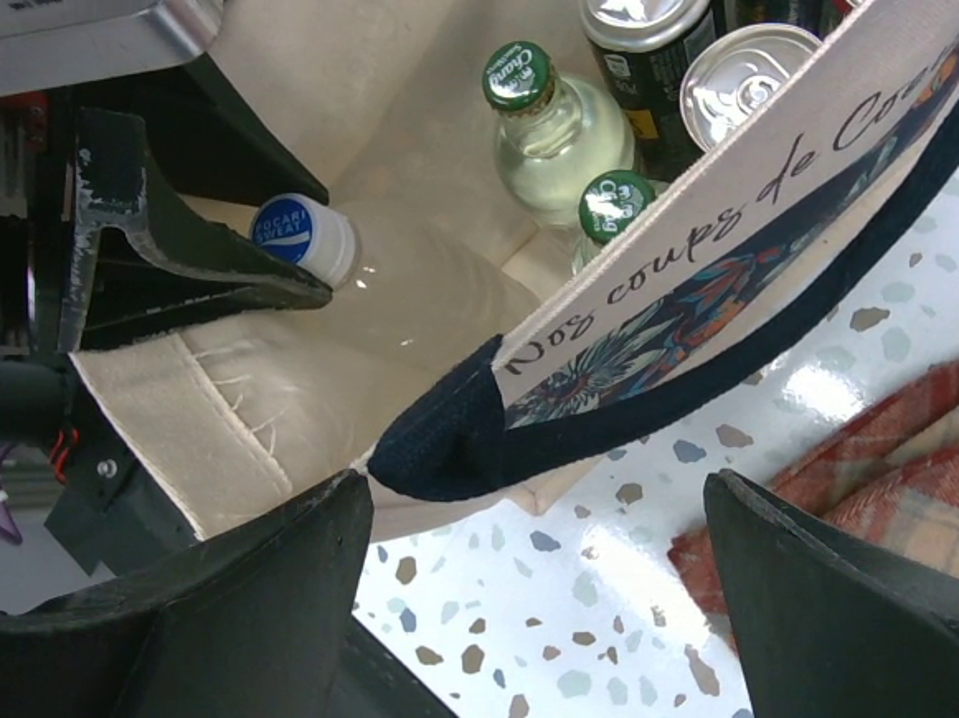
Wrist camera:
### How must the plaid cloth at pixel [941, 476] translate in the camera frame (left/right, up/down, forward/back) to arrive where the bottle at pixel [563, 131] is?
left: 6.8 inches, then up: 5.6 inches, then back: 1.1 inches

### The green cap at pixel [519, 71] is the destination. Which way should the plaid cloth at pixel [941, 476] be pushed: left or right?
left

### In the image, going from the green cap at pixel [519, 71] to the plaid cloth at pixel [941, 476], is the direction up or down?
down

